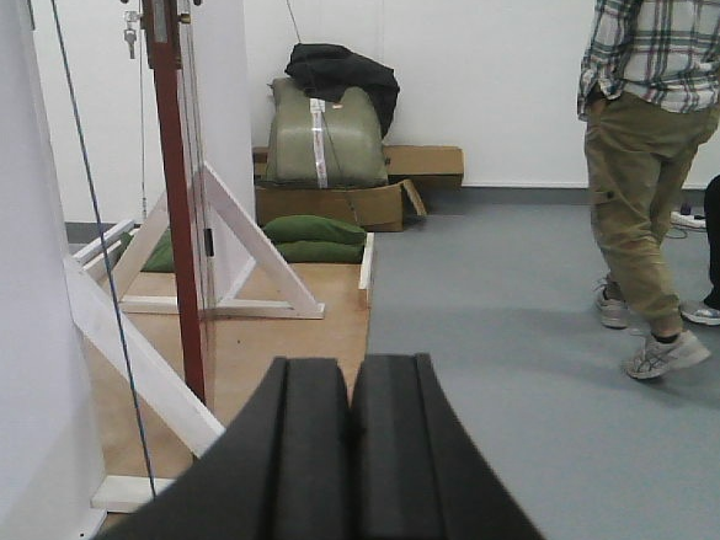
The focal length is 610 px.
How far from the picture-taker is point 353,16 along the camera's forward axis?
3.312 meters

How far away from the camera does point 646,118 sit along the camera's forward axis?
5.750 ft

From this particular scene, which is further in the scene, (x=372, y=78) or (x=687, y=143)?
(x=372, y=78)

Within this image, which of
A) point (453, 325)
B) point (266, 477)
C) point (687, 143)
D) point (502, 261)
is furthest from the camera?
point (502, 261)

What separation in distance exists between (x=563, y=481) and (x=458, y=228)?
1.897 meters

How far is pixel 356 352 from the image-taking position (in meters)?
1.975

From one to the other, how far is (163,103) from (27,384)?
0.546 metres

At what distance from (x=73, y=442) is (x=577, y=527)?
105.3cm

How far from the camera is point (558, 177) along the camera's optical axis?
3.576m

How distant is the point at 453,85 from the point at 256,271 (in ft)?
5.389

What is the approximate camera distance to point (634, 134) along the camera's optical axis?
1.776 m

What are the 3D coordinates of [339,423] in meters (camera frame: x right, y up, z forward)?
(-0.003, -0.025, 0.099)

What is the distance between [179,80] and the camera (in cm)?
114.8

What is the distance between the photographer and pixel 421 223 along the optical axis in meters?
3.285

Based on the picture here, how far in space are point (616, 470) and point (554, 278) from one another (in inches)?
46.99

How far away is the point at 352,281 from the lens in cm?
251.4

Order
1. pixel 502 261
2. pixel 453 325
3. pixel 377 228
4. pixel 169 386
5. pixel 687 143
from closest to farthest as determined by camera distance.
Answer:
pixel 169 386, pixel 687 143, pixel 453 325, pixel 502 261, pixel 377 228

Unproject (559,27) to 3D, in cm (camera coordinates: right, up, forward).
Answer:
(107.3, 130.7, 326.0)

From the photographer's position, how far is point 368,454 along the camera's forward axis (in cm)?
8.9

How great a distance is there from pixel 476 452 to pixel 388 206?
3020 mm

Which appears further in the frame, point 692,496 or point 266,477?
point 692,496

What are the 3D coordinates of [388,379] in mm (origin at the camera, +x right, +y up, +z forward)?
(5, -19, 105)

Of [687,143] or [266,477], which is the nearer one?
[266,477]
